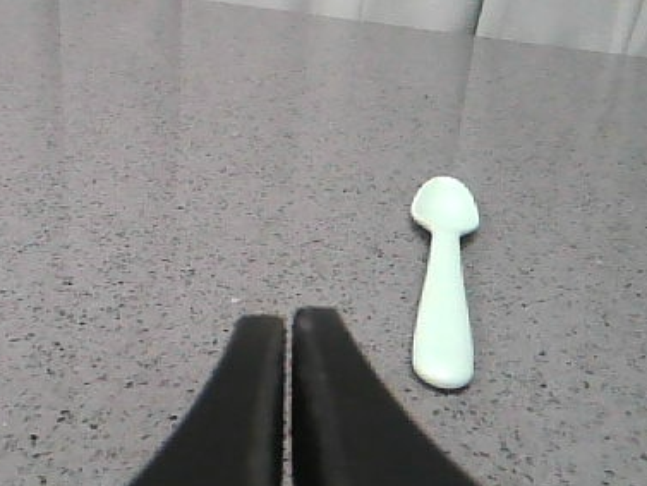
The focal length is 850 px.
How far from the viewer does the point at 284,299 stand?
0.349 metres

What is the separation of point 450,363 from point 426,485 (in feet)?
0.787

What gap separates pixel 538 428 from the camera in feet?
0.988

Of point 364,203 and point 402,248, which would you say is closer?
point 402,248

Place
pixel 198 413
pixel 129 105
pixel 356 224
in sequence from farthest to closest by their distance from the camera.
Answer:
pixel 129 105 → pixel 356 224 → pixel 198 413

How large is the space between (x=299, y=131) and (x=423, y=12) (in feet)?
1.022

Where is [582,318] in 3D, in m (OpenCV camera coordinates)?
(0.107, 0.031, 0.367)

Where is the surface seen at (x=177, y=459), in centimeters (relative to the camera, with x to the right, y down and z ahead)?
(-1.4, 2.0, 8.2)

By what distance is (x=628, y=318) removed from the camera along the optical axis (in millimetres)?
372

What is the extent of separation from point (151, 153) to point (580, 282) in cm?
22.7

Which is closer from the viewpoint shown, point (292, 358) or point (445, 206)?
point (292, 358)

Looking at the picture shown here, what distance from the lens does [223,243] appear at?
1.255 feet

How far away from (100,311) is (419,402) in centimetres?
12.2

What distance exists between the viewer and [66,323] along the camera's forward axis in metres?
0.317

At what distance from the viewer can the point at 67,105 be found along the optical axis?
50.5 centimetres

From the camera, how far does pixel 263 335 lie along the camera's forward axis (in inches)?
4.29

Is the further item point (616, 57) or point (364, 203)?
point (616, 57)

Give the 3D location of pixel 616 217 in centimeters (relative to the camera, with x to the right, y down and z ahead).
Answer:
(15.4, -1.4, 46.1)

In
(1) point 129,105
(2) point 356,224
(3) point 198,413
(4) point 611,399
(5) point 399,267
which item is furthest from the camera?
(1) point 129,105

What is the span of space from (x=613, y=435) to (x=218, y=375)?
0.777 feet

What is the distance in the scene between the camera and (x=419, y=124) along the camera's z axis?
547 mm

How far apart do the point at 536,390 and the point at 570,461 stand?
0.034 m

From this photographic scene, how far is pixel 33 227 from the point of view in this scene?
1.227 ft
